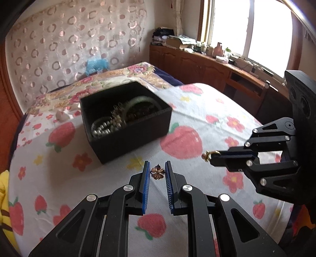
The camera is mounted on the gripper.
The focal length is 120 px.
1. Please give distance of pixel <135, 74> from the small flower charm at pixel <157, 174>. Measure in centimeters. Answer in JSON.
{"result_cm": 123.1}
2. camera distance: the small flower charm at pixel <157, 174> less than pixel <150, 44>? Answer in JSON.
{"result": true}
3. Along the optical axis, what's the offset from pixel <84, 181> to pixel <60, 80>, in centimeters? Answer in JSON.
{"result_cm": 112.1}
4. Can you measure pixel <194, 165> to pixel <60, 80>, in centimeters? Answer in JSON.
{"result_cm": 207.9}
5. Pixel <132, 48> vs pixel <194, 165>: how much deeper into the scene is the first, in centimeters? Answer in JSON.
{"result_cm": 143.7}
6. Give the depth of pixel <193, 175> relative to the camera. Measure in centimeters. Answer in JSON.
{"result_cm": 16.6}
